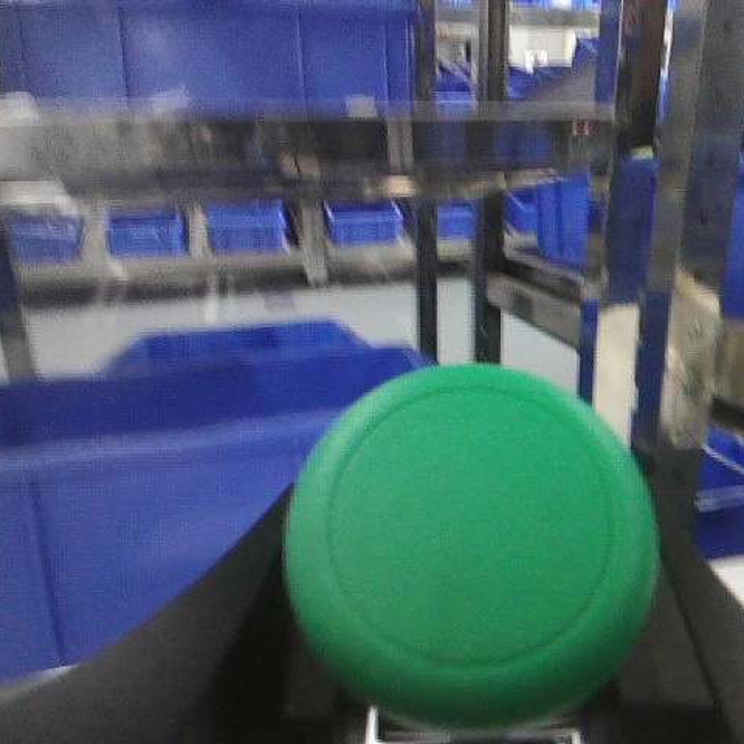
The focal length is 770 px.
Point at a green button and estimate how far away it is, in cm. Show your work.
Location: (473, 535)
Opposite edges: (285, 547), (656, 547)
Size in the image = 656 - 285 = 371 px
True size ≈ 3.6 cm
Distance = focal length * true size / size in the image = 770 * 3.6 / 371 = 7.5 cm
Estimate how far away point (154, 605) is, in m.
0.591
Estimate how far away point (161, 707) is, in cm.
6.3
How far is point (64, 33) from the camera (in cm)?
81.6
